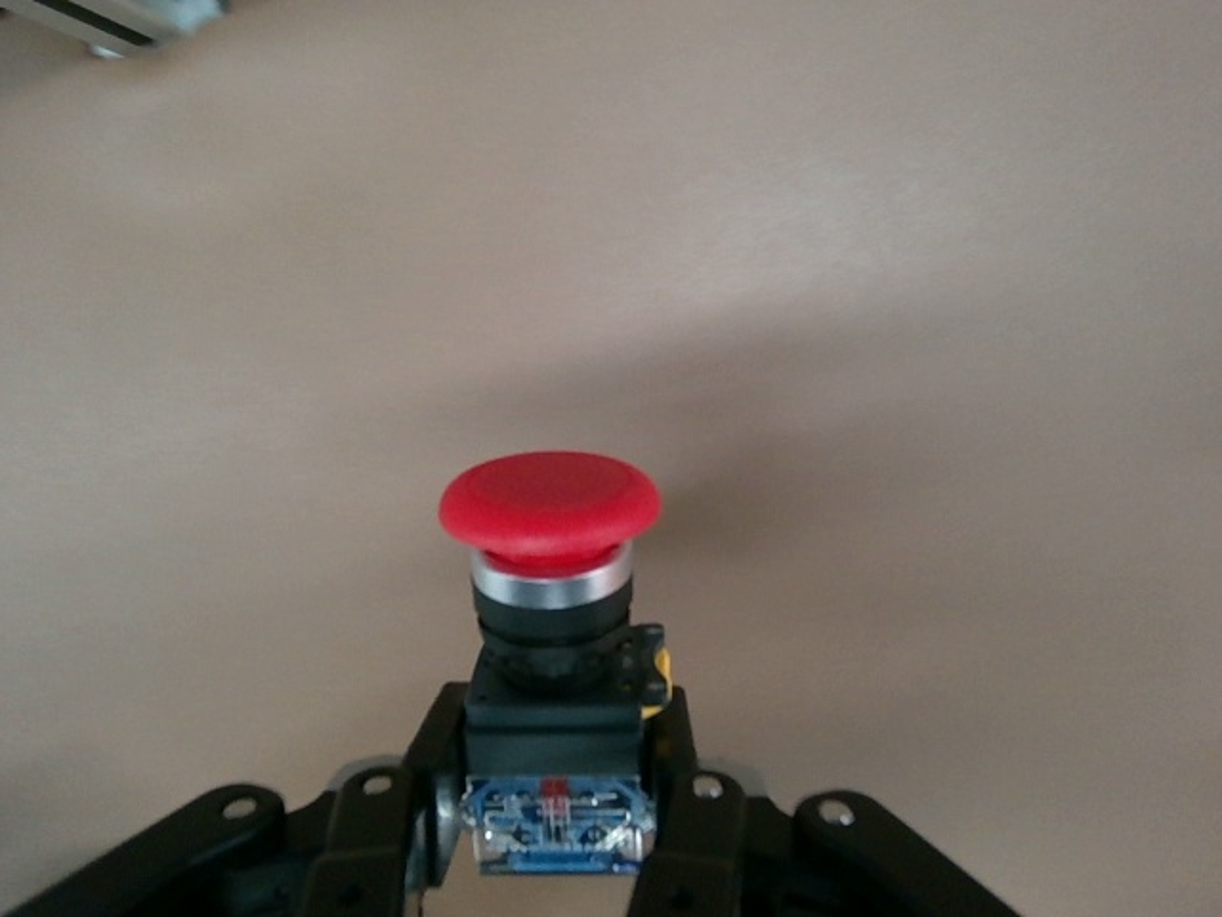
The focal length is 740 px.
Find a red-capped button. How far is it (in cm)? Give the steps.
Pixel: (548, 514)
Edges: (440, 513), (659, 513)
Span in pixels = 659 - 440 = 219 px
Actual span ≈ 3.9 cm
Depth = focal length · actual span / span in pixels = 740 · 3.9 / 219 = 13.2 cm
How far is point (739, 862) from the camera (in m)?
0.099
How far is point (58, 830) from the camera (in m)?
0.491
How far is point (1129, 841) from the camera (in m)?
0.384
